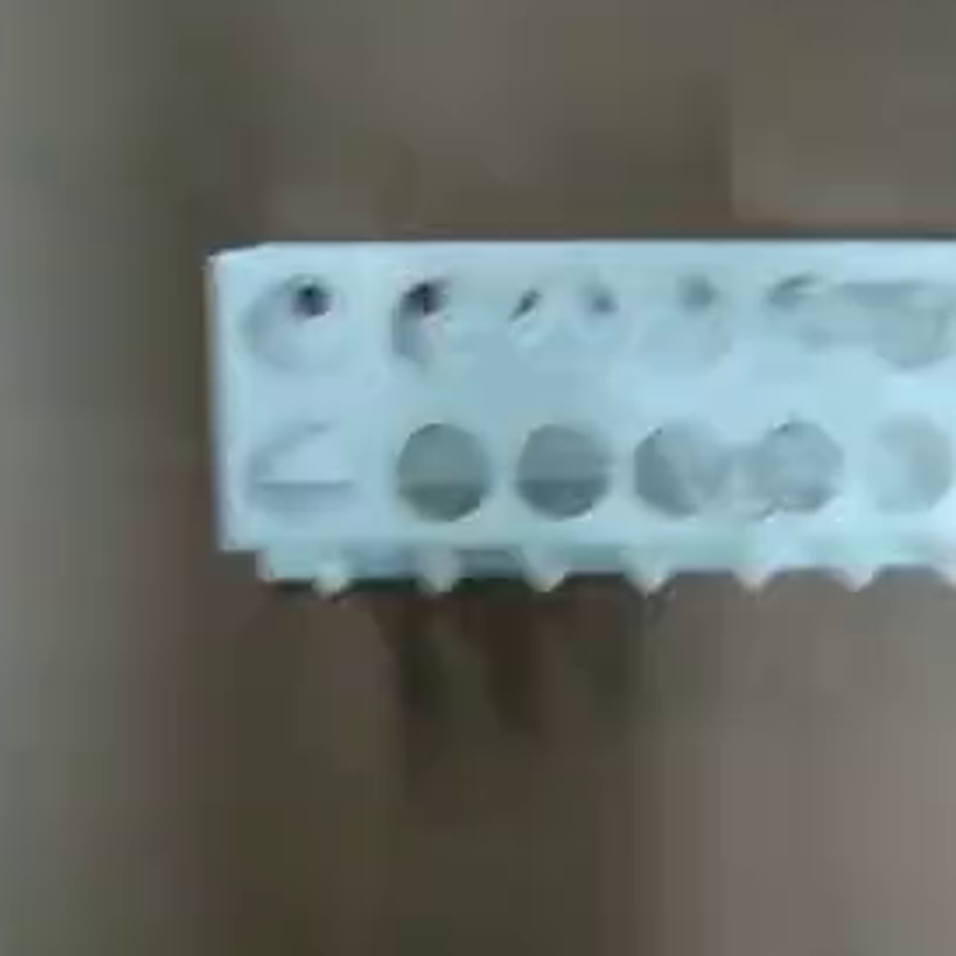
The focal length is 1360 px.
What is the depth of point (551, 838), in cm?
43.7
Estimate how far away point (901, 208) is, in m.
0.399
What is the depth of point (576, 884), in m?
0.441
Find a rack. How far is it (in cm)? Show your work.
Location: (684, 400)
Opposite edges: (686, 243), (688, 572)
Span in the image = sqrt((688 - 686)**2 + (572 - 243)**2) = 329 px
True span ~ 7.9 cm
Depth = focal length * true span / span in the image = 1360 * 7.9 / 329 = 32.7 cm
